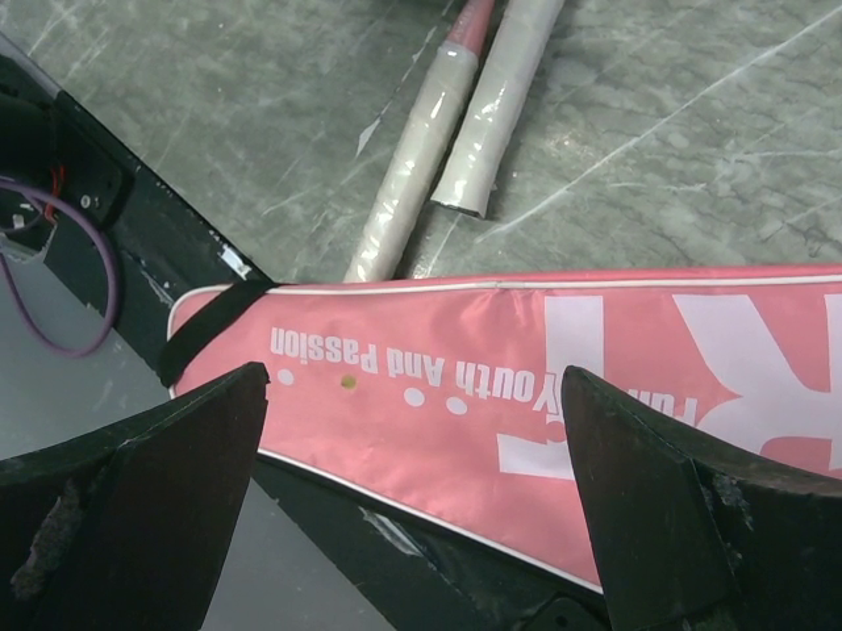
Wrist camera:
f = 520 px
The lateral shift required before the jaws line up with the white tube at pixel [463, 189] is 2 cm to the right.
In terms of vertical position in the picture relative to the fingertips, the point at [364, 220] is further up.
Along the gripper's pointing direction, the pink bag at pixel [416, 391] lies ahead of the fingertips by 6 cm.
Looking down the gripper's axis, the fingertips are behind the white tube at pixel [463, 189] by 14 cm.
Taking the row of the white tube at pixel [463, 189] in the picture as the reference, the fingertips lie below it.
